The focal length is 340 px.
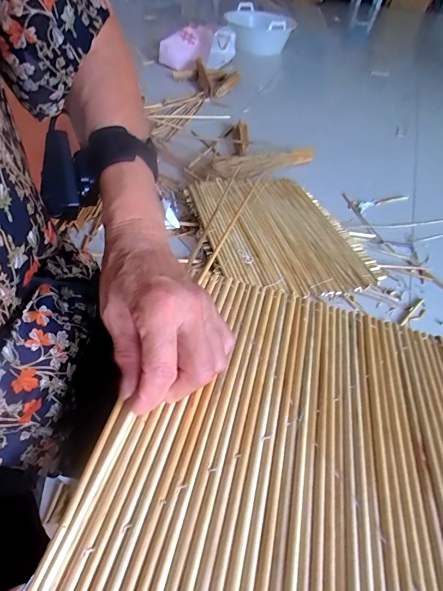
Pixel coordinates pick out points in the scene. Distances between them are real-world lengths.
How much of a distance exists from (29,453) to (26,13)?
29.3cm

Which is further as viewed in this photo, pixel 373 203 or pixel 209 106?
pixel 209 106

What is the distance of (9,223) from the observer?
0.656 feet

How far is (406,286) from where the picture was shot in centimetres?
89.6

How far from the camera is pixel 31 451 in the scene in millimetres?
238

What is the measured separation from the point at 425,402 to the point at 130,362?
0.231 meters

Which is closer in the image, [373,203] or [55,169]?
[55,169]

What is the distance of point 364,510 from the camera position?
0.686ft

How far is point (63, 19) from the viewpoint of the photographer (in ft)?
0.804

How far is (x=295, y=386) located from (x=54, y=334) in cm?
19.9

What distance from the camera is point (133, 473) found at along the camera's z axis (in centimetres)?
21.6

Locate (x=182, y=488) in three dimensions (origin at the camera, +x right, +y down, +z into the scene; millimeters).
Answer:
(-24, 118, 209)

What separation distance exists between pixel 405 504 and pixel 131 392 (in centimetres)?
19.0

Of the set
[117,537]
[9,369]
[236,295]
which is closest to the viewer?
[117,537]

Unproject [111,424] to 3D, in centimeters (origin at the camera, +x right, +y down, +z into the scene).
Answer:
(-7.4, 8.6, 22.8)

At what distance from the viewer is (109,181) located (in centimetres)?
27.5

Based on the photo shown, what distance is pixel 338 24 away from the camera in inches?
73.73

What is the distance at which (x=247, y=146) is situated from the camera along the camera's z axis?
115.0cm

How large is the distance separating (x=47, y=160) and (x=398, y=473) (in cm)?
35.7

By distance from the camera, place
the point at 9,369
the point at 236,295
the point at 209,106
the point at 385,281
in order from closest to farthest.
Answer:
1. the point at 9,369
2. the point at 236,295
3. the point at 385,281
4. the point at 209,106

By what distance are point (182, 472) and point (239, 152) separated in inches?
43.99

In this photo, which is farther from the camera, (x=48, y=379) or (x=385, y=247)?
(x=385, y=247)

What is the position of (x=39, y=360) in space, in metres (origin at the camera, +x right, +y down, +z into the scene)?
(-0.138, 0.049, 0.258)
